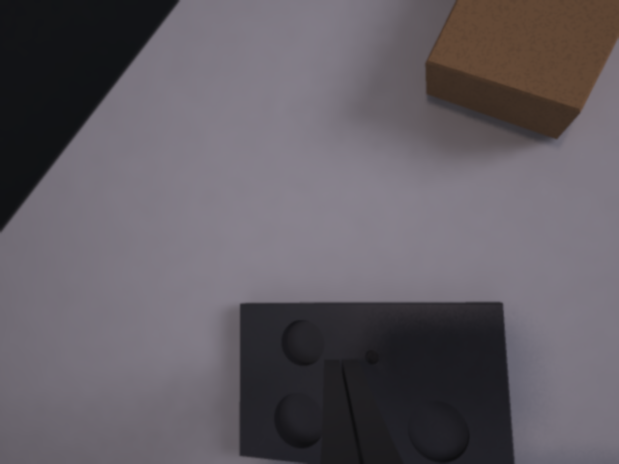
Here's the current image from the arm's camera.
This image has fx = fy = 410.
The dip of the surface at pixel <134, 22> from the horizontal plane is 90 deg.
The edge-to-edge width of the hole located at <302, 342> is 2 cm.
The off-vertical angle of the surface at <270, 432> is 89 deg.
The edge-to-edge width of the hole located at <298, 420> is 2 cm.
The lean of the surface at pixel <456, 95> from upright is 0 deg.
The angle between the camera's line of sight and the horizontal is 72 deg.
